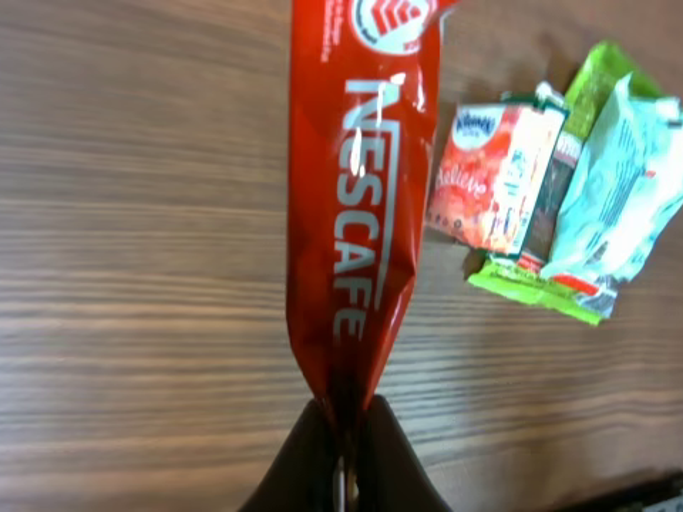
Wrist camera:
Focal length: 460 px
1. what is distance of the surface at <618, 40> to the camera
30.0 cm
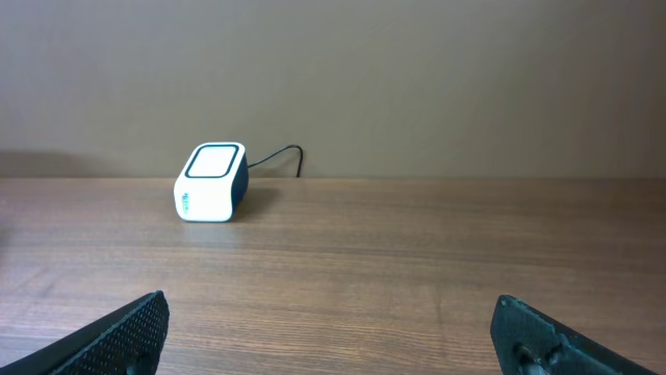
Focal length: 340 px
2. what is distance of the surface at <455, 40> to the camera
51.7 cm
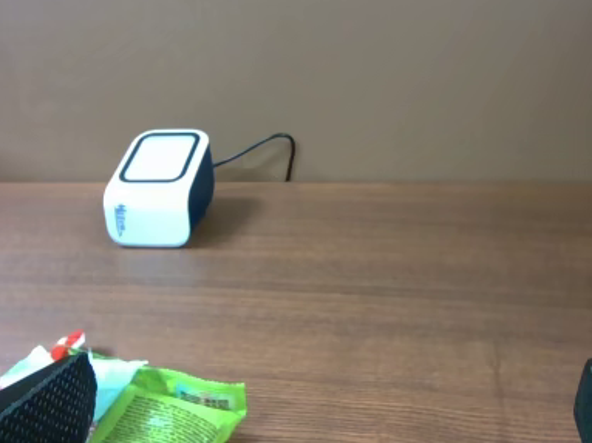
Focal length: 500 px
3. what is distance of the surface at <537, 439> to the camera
28.8 cm
